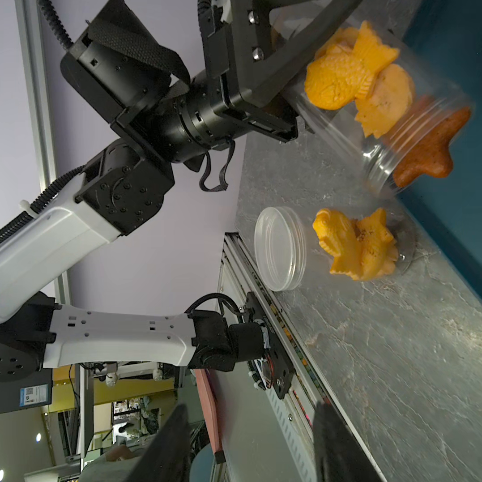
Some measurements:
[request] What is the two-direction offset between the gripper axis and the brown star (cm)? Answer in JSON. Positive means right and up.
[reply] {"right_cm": 9.1, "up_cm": 6.2}
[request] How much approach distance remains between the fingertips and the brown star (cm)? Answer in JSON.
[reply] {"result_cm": 10.0}
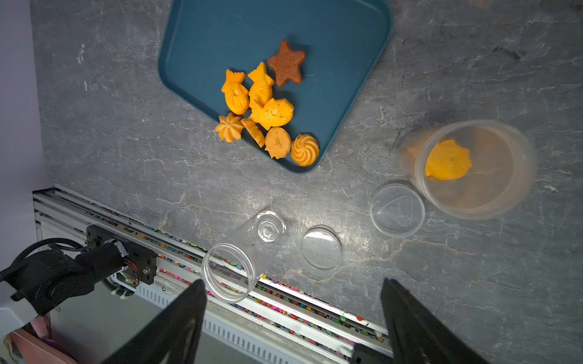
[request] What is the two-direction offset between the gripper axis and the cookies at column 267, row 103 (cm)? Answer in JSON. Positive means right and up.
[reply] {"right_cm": -3.7, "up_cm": 4.7}
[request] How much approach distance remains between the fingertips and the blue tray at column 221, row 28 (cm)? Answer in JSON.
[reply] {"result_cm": 30.0}
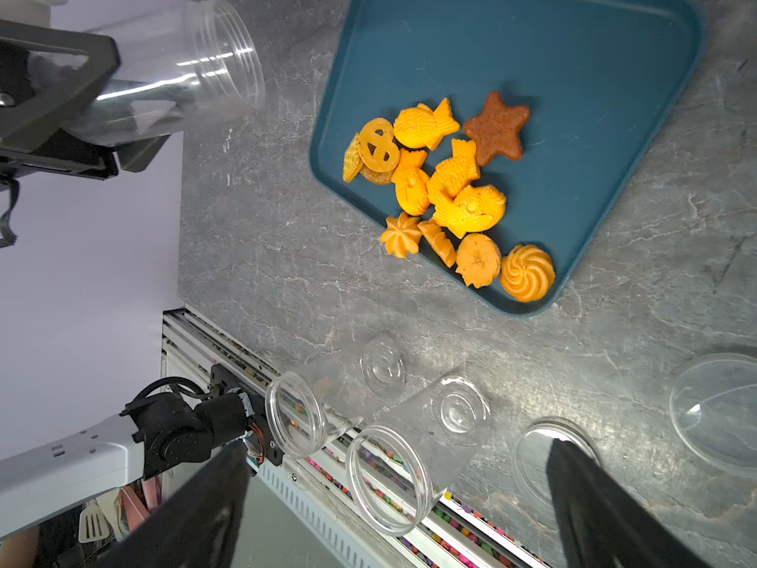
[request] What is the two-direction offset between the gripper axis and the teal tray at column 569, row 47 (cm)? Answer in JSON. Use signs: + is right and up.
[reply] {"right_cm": 12.2, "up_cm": 10.9}
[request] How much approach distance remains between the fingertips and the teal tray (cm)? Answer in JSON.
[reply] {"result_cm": 22.9}
